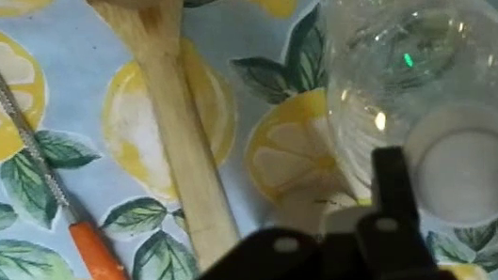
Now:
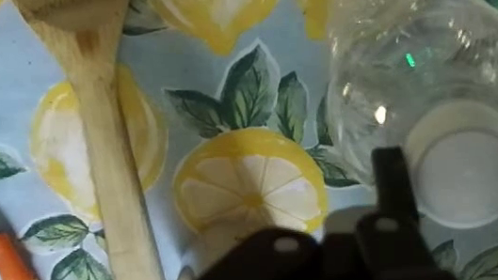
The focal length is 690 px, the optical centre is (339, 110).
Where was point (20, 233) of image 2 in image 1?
[100, 221]
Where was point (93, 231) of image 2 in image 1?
[171, 211]
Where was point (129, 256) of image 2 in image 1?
[209, 232]
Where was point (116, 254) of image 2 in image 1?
[196, 231]
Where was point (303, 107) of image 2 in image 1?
hidden
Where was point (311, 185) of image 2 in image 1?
hidden
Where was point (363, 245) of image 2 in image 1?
on the gripper
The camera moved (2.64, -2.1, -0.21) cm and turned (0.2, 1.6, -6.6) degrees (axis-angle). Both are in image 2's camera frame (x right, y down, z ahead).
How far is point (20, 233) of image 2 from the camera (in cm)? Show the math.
Same point in image 1: (100, 221)
Lens distortion: small
Without the rotation = (100, 221) rotated by (-0.2, -1.6, 6.6) degrees = (67, 195)
Shift in x = 67 - 20 = 47 px
Pixels from centre = 67 - 339 = -272 px
Depth = (focal length × move right - pixels from centre × move ahead) / shift = (690 × 2.64 - (-272) × (-0.21)) / 47 = (1821.6 - 57.12) / 47 = 1764.48 / 47 = 37.5 cm
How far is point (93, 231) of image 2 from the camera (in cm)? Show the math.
Same point in image 1: (171, 211)
Lens distortion: small
Without the rotation = (171, 211) rotated by (-0.2, -1.6, 6.6) degrees = (140, 193)
Shift in x = 140 - 93 = 47 px
Pixels from centre = 140 - 339 = -199 px
Depth = (focal length × move right - pixels from centre × move ahead) / shift = (690 × 2.64 - (-199) × (-0.21)) / 47 = (1821.6 - 41.79) / 47 = 1779.81 / 47 = 37.9 cm
